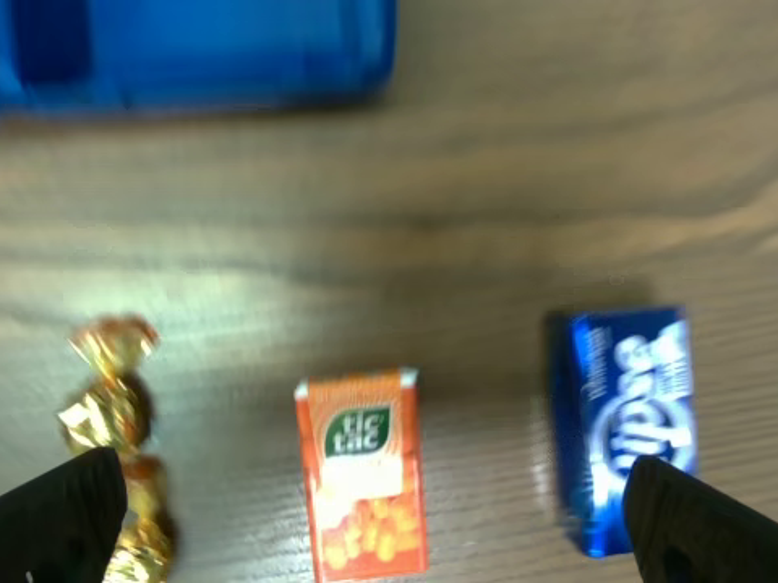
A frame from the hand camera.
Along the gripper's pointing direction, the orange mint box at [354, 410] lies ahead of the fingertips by 56mm.
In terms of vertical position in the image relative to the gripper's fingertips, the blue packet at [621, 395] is further up.
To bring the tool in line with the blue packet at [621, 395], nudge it right.
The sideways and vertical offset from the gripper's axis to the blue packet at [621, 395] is 74mm to the right and 24mm down.
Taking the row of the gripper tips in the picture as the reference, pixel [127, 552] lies below it.
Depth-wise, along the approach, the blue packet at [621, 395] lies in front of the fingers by 63mm.
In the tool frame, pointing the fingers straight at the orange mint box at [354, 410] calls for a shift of 7mm to the left and 29mm down.
